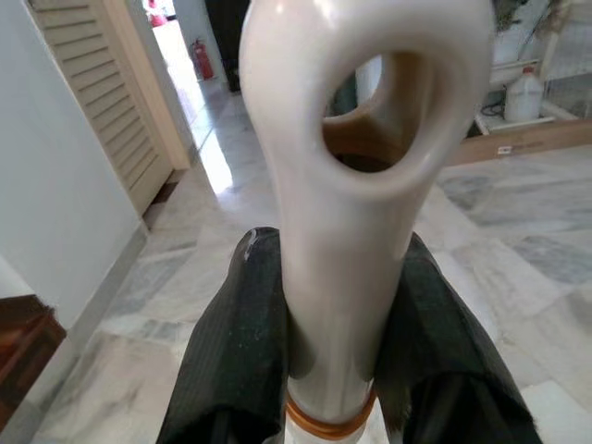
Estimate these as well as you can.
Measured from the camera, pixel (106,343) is 44.7 inches away.
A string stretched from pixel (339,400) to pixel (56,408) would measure 46.5 inches.
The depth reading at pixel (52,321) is 40.9 inches.
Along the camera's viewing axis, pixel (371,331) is 2.7 inches out.
